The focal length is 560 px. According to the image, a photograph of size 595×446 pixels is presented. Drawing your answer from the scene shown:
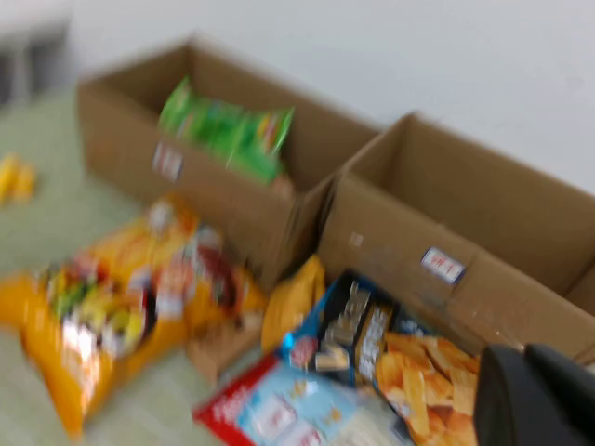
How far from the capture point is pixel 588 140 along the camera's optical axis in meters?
0.589

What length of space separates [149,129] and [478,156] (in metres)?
0.370

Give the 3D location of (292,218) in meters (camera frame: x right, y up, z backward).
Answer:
(-0.003, 0.017, -0.571)

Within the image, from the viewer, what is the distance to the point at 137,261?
541 mm

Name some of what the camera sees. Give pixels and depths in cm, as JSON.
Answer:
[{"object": "box labels", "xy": [442, 265], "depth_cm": 53.5}]

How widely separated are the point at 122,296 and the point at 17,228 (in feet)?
0.731

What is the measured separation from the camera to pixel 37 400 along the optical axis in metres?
0.504

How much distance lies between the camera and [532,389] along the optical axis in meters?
0.095

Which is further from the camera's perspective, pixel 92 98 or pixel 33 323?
pixel 92 98

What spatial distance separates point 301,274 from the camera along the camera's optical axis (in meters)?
0.613

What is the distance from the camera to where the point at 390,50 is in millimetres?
661

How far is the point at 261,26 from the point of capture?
2.448 feet

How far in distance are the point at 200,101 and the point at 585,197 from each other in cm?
51.6

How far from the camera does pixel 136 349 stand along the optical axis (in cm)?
50.7

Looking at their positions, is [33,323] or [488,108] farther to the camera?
[488,108]

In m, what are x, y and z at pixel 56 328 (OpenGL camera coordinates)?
(-0.209, -0.081, -0.496)

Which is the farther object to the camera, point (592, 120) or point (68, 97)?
point (68, 97)

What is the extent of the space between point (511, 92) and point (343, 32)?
0.210 metres
